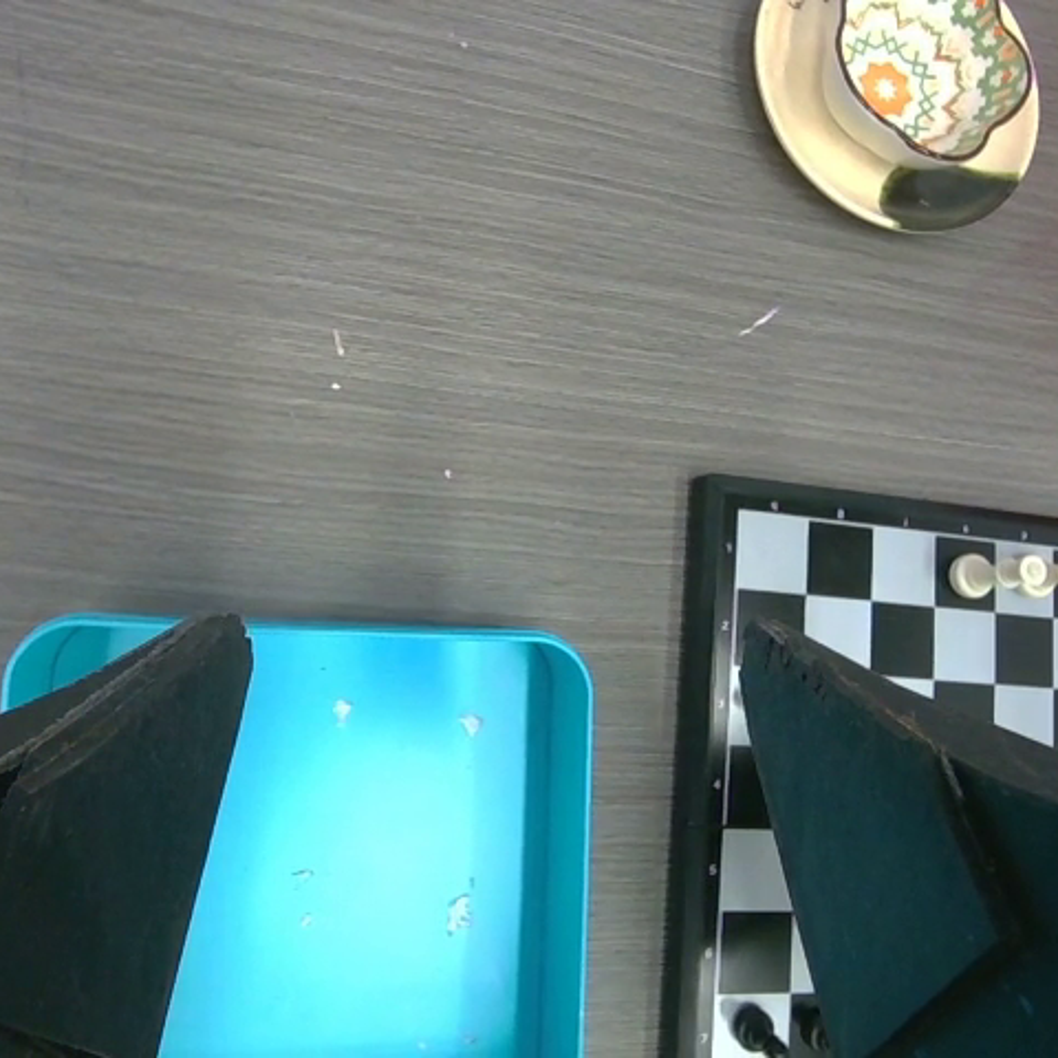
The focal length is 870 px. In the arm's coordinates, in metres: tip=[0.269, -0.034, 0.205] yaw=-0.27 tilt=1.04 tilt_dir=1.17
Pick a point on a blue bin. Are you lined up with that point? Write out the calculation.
Blue bin: pixel (378, 860)
Spot straight below the gripper: (386, 652)
Offset right in the image ≈ -0.001 m
Offset up in the image ≈ -0.077 m
Image right, in the arm's axes = (cos(yaw), sin(yaw)) = (cos(-0.27), sin(-0.27)) = (0.964, -0.267)
Image up, in the arm's axes = (-sin(yaw), cos(yaw)) = (0.267, 0.964)
Move = offset right * image right + offset up * image up = -0.001 * (0.964, -0.267) + (-0.077) * (0.267, 0.964) = (-0.022, -0.074) m
Target = tip + move = (0.269, -0.034) + (-0.022, -0.074) = (0.247, -0.108) m
Distance to move = sqrt((-0.022)^2 + (-0.074)^2) = 0.077 m
Lined up (within 0.02 m)? 0.077 >= 0.02, so no
